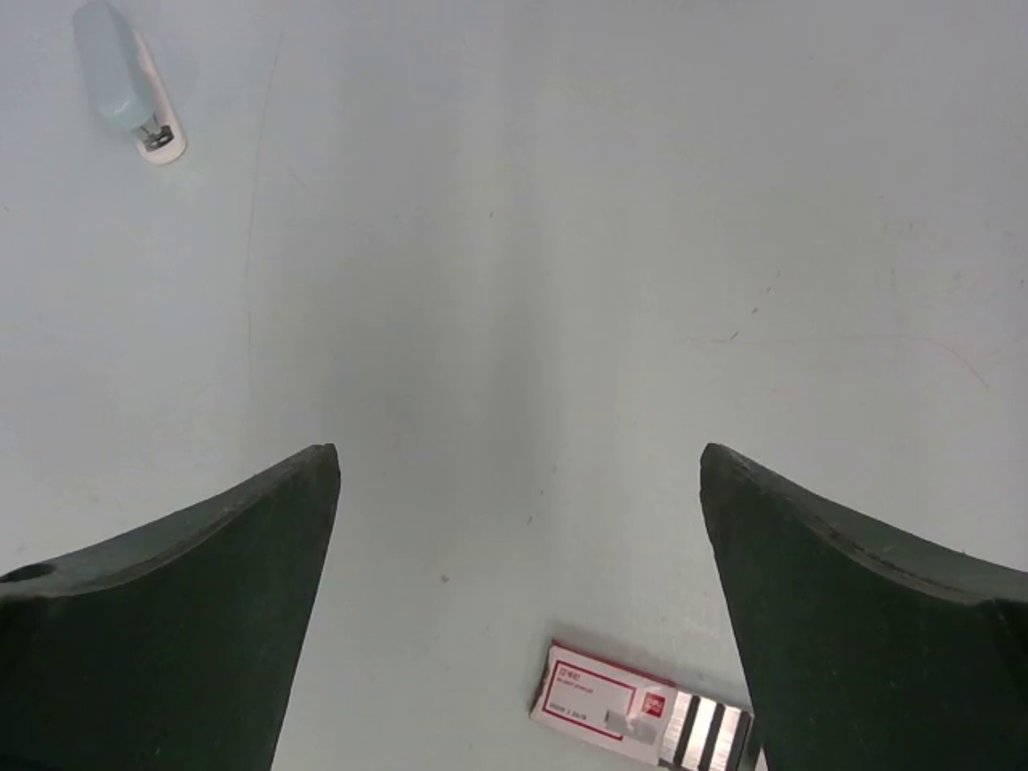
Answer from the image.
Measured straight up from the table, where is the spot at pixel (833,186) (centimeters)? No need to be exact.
It's 0 cm up.
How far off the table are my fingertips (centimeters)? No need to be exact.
I'd estimate 21 cm.
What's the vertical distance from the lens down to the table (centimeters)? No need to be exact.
The camera is at 36 cm.
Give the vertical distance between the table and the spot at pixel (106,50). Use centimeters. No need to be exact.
It's 4 cm up.
